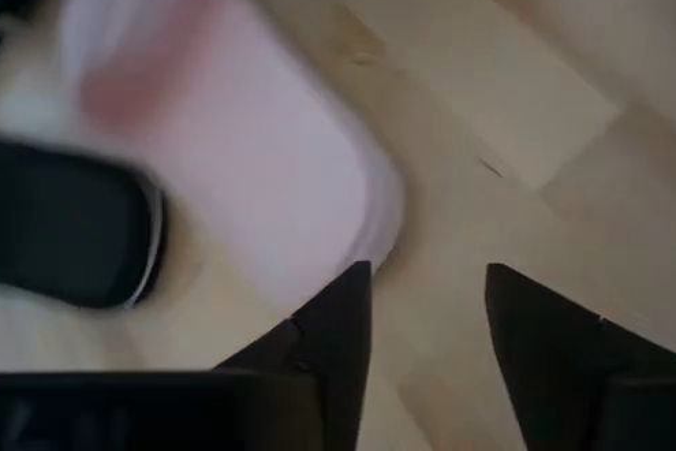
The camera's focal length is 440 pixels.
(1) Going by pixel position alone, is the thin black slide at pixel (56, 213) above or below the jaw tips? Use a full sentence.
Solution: In the camera image, the thin black slide at pixel (56, 213) is above the jaw tips.
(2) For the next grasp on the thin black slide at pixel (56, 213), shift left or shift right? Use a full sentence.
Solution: In this image, the thin black slide at pixel (56, 213) sits on the gripper's left.
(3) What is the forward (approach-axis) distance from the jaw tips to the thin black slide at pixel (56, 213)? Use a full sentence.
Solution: For the fingertips to be even with the thin black slide at pixel (56, 213), the arm must advance 5.3 in.
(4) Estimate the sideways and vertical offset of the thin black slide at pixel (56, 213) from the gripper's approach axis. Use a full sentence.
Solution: Aligning the claw with the thin black slide at pixel (56, 213) in the end effector's frame takes 7.9 in to the left and 1.2 in down.
